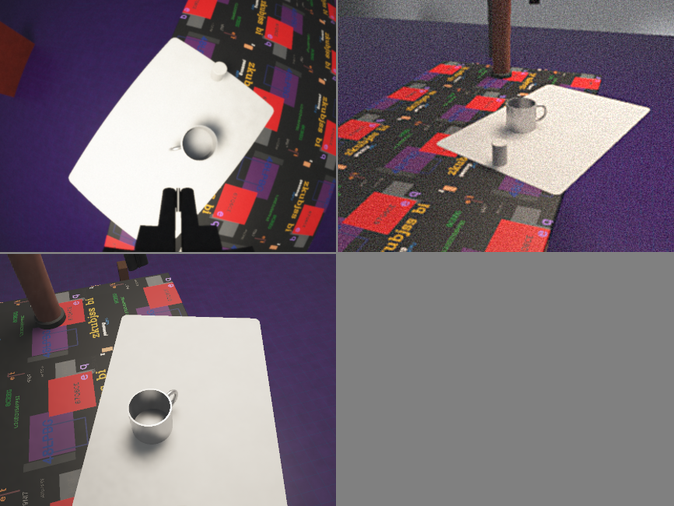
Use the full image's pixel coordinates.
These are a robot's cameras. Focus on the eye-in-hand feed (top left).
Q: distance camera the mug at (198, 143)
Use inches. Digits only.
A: 20.7
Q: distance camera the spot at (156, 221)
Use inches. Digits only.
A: 20.6
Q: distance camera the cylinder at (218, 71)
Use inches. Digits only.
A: 18.9
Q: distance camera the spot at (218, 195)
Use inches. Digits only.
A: 20.1
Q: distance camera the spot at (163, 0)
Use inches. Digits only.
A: 52.2
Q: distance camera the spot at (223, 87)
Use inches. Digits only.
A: 21.1
